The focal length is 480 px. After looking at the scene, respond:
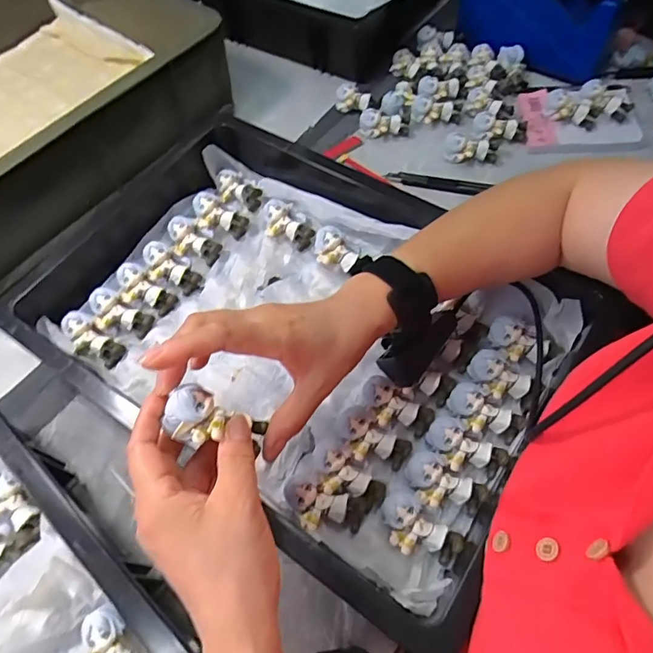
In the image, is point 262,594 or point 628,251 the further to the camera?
point 628,251

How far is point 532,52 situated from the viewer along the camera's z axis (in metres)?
0.58

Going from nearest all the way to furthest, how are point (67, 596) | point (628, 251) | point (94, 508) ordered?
point (628, 251), point (67, 596), point (94, 508)

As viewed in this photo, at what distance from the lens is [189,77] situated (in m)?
0.56

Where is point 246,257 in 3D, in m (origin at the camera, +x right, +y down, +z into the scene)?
(-0.084, -0.072, 0.509)

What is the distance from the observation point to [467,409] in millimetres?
393

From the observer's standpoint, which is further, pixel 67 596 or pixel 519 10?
pixel 519 10

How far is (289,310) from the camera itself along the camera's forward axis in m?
0.31

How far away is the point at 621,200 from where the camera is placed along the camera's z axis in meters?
0.33

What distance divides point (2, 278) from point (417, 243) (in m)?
0.45

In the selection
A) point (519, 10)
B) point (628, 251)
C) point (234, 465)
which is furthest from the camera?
point (519, 10)

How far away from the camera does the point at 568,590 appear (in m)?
0.22

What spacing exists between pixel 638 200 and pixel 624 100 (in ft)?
1.17

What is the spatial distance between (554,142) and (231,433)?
0.51 m

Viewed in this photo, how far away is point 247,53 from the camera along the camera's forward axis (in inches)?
26.24

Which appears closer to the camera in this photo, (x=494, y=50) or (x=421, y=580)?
(x=421, y=580)

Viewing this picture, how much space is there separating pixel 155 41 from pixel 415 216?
16.83 inches

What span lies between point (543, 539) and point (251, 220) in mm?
418

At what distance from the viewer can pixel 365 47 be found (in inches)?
24.03

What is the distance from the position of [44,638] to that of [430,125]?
626 millimetres

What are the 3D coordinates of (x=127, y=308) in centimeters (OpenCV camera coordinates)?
(-19.4, -1.7, 47.4)

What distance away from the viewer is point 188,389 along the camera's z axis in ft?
0.94

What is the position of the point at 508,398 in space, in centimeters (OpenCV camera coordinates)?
(15.8, 6.2, 41.2)
